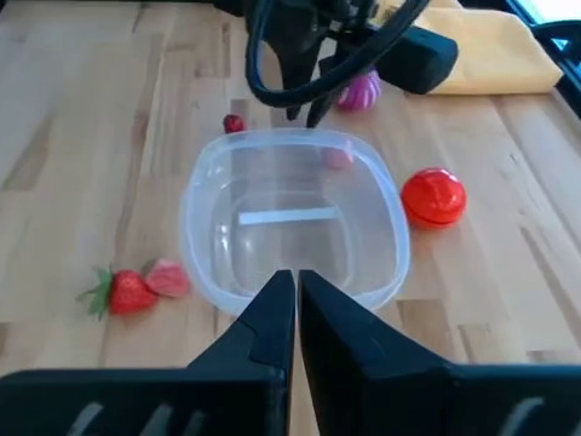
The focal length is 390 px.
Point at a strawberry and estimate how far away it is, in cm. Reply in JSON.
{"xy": [166, 279], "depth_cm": 30.3}
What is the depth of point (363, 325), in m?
0.072
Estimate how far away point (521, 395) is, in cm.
3.5
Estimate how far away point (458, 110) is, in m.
0.459
